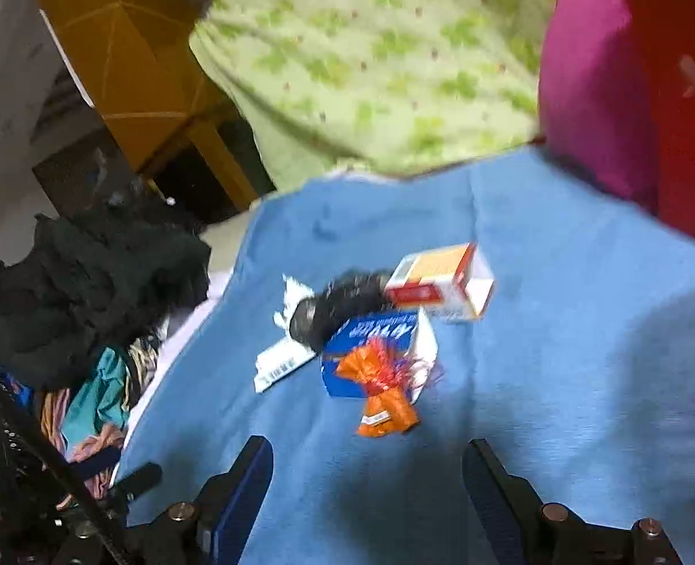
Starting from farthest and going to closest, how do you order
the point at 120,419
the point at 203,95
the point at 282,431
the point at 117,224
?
1. the point at 203,95
2. the point at 117,224
3. the point at 120,419
4. the point at 282,431

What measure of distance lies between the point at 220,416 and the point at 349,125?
2.567 ft

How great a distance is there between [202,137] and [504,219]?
3.169ft

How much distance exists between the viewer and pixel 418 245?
18.00 inches

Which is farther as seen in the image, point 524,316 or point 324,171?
point 324,171

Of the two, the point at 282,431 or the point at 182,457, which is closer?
the point at 282,431

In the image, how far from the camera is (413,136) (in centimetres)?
82.1

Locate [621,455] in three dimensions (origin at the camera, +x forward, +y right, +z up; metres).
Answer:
(0.135, 0.157, -0.091)

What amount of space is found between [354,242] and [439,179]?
0.744ft

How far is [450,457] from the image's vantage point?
0.646 feet

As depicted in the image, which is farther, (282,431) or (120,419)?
(120,419)

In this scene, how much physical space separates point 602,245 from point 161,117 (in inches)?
48.24

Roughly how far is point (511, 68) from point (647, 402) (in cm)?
87.8

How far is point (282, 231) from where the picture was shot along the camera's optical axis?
0.73 metres

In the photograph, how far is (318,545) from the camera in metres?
0.18

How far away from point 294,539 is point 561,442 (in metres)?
0.19

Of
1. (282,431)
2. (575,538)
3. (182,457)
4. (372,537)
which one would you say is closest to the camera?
(575,538)

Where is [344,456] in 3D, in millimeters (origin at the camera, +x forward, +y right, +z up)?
(241, -3, -130)

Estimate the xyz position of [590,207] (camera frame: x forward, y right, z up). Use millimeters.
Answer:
(346, 292, 107)

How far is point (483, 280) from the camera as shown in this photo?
0.995 ft

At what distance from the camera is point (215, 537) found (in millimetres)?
57

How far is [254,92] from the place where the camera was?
959 millimetres

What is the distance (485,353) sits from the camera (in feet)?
0.83
